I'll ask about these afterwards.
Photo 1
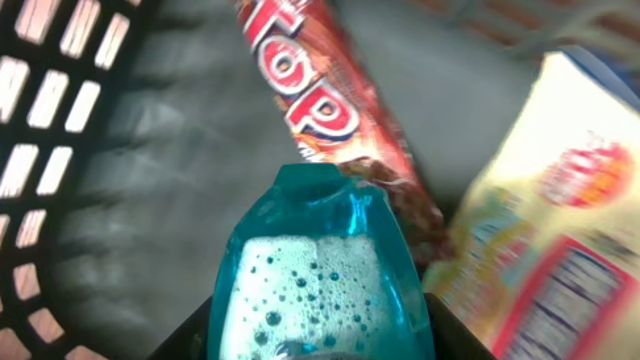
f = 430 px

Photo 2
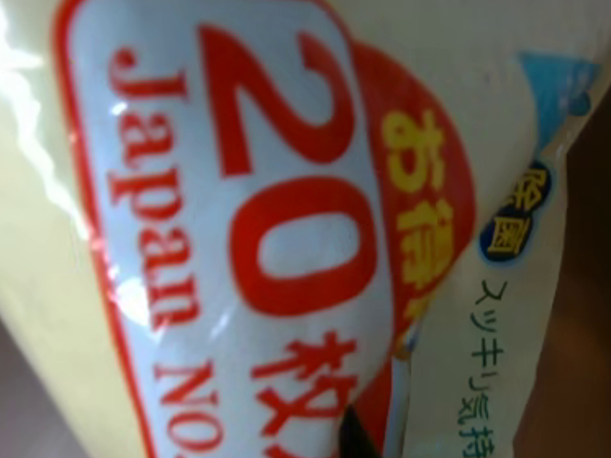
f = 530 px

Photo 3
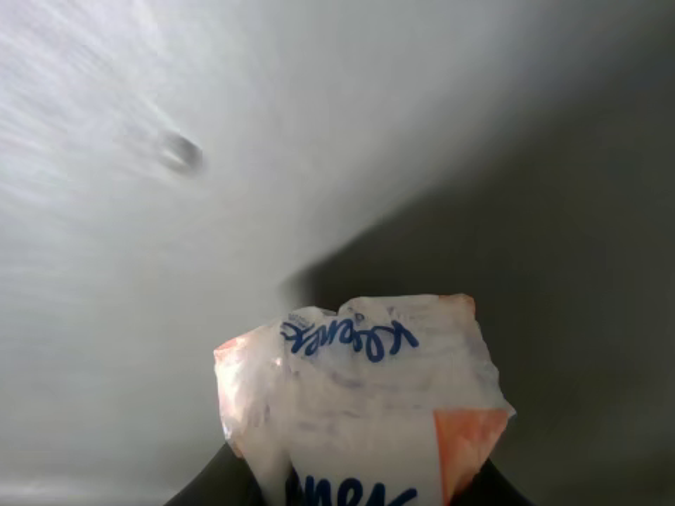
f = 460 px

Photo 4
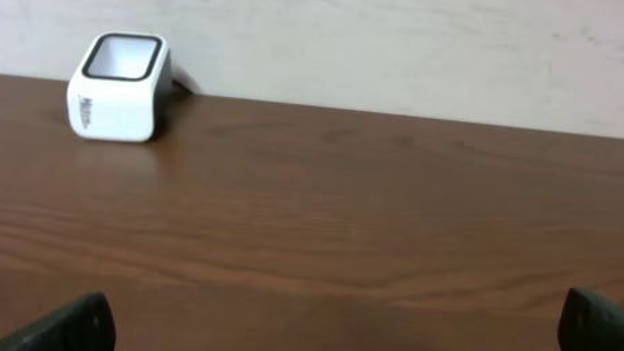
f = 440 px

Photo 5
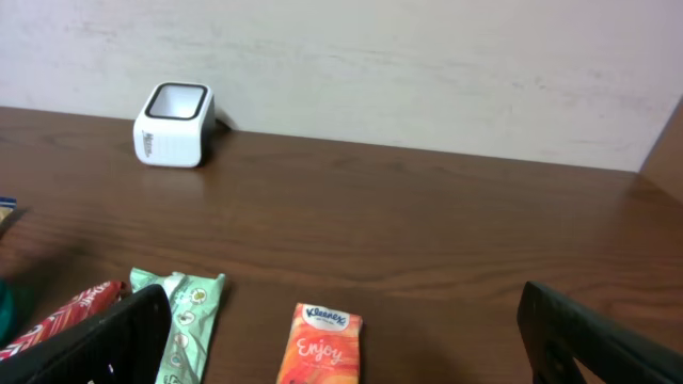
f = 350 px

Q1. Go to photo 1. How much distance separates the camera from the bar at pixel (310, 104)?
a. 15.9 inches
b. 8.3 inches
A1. b

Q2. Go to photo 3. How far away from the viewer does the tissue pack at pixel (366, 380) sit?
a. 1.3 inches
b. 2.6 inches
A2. b

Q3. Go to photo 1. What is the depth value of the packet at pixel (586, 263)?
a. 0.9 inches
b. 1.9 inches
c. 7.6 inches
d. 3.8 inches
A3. c

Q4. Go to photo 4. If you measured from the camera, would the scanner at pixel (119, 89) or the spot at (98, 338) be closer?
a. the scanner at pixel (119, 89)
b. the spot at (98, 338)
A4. b

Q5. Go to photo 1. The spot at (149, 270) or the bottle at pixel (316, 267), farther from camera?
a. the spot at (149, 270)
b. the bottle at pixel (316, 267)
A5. a

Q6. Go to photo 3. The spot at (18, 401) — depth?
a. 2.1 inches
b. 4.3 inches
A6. b

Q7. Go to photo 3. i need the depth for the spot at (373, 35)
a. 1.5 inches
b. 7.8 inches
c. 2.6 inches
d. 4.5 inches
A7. c

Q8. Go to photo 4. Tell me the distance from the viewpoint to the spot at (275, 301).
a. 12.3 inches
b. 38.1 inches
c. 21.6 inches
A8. a

